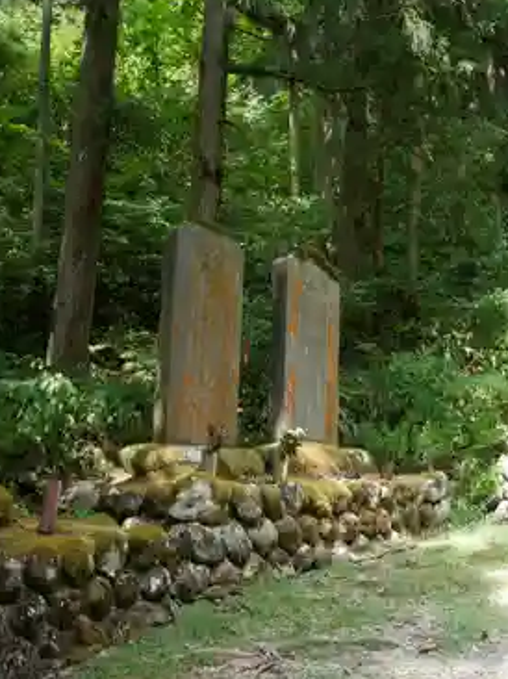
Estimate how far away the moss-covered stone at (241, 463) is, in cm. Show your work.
Edge pixels: (217, 464), (264, 464)
Real span ≈ 34.3 cm
Span in pixels = 264 - 217 = 47 px
Focal length ≈ 840 px
Depth = focal length · real span / span in pixels = 840 · 34.3 / 47 = 613.0 cm
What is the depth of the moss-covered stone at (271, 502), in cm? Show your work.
Edge pixels: (268, 483), (276, 519)
Real span ≈ 25.6 cm
Span in pixels = √((276 - 268)² + (519 - 483)²) = 37 px
Depth = focal length · real span / span in pixels = 840 · 25.6 / 37 = 581.2 cm
